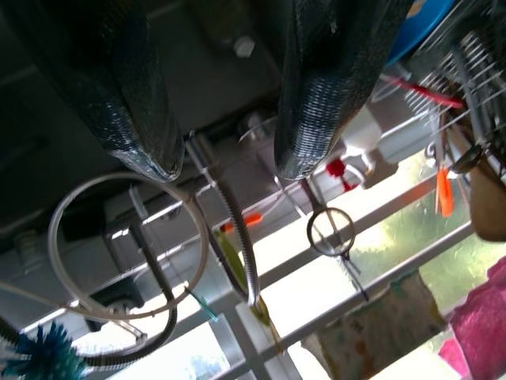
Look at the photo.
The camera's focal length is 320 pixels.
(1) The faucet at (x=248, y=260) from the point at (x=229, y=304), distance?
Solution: 242 mm
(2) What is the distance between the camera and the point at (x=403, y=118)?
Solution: 573 mm
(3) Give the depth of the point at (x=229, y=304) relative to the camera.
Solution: 552 mm
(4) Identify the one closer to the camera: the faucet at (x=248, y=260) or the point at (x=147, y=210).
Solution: the faucet at (x=248, y=260)
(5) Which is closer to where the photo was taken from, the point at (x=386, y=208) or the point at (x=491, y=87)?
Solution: the point at (x=491, y=87)
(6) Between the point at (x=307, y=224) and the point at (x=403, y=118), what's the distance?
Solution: 262 mm
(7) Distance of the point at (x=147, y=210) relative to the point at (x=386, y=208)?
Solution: 426 mm
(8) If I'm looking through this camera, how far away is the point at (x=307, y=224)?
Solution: 545 mm
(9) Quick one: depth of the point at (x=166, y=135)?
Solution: 91 mm
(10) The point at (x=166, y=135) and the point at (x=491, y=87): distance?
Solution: 505 mm
